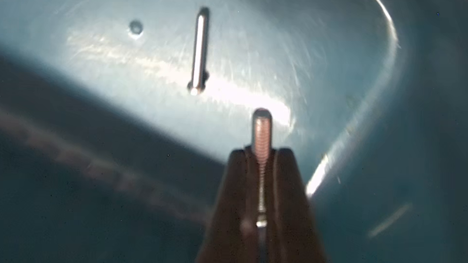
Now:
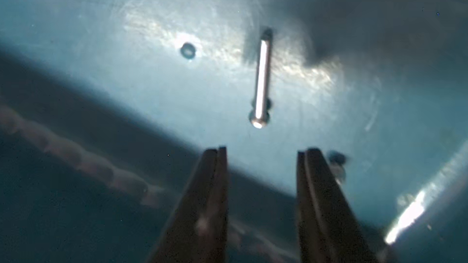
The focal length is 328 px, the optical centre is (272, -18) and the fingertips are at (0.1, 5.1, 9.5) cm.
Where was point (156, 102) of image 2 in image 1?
[104, 76]
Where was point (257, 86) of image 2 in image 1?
[194, 59]
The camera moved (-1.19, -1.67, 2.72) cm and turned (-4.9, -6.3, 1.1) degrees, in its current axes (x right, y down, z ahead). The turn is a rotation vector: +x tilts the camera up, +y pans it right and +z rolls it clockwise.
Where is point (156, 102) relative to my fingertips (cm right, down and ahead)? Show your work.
Match in image 1: (104, 76)
Lens distortion: small
Corrected for the turn = (104, 76) rotated by (4.9, 6.3, -1.1) degrees = (152, 45)
Shift in y = 45 - 102 = -57 px
Pixels from centre = 45 - (-18) = 63 px
Depth = (focal length * move down - pixels from centre * move ahead) / shift = (328 * (-1.67) - 63 * 2.72) / (-57) = (-547.76 - 171.36) / (-57) = -719.12 / (-57) = 12.6 cm
Right of the camera ~ -4.5 cm
Down from the camera ~ 4.3 cm
From the fingertips = (right, down, depth) - fingertips = (-4.5, 4.3, 12.6) - (0.1, 5.1, 9.5) = (-4.6, -0.8, 3.1) cm
Between the fingers? no
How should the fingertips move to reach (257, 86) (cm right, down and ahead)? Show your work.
Match in image 1: (194, 59)
Lens distortion: small
Corrected for the turn = (194, 59) rotated by (4.9, 6.3, -1.1) degrees = (233, 30)
Shift in y = 30 - 86 = -56 px
Pixels from centre = 30 - (-18) = 48 px
Depth = (focal length * move down - pixels from centre * move ahead) / shift = (328 * (-1.67) - 48 * 2.72) / (-56) = (-547.76 - 130.56) / (-56) = -678.32 / (-56) = 12.1 cm
Right of the camera ~ -0.6 cm
Down from the camera ~ 3.6 cm
From the fingertips = (right, down, depth) - fingertips = (-0.6, 3.6, 12.1) - (0.1, 5.1, 9.5) = (-0.7, -1.5, 2.6) cm
Between the fingers? no
